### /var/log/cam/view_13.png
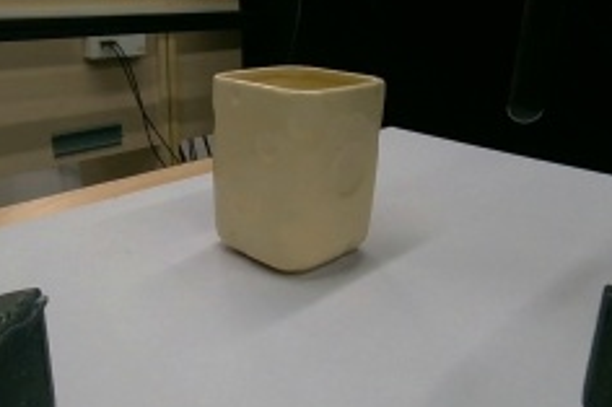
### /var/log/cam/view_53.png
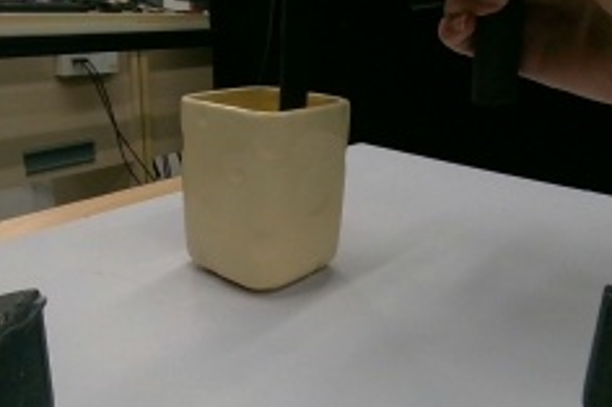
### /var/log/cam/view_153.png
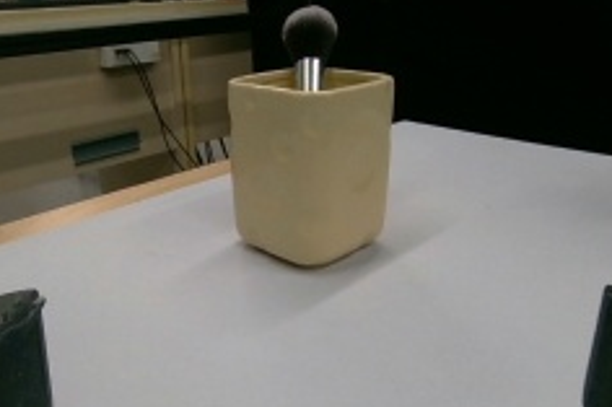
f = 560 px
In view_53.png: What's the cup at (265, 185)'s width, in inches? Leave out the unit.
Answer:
3.9
